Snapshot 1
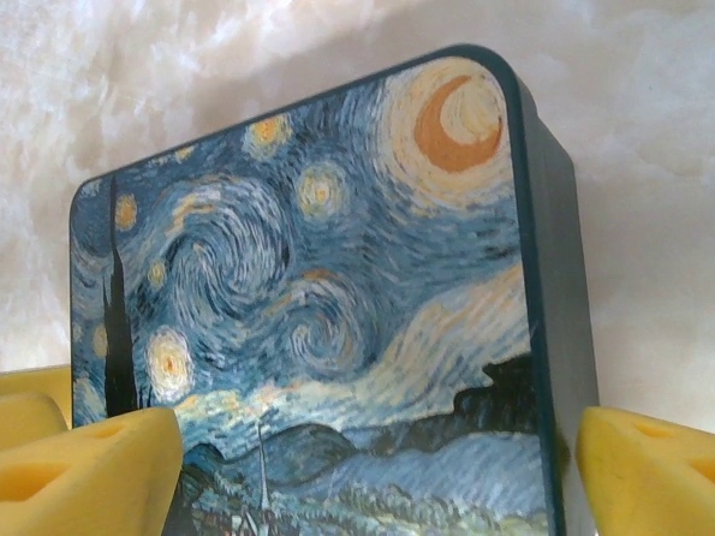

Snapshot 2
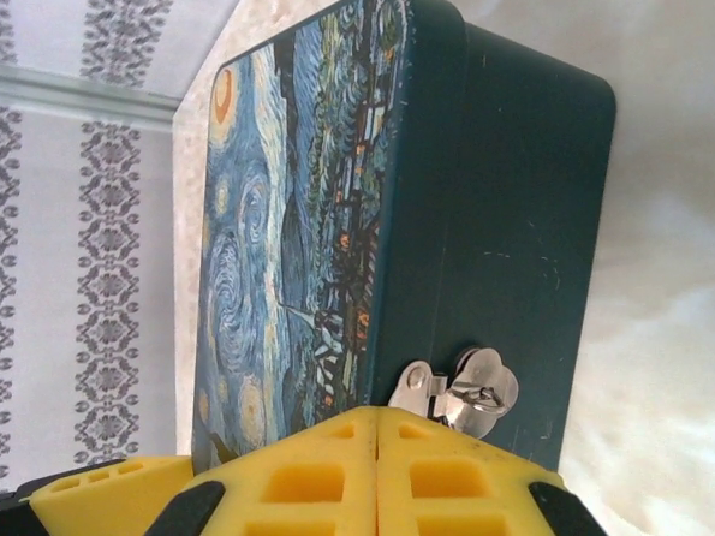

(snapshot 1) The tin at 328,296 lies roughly 3 cm from the fingertips.
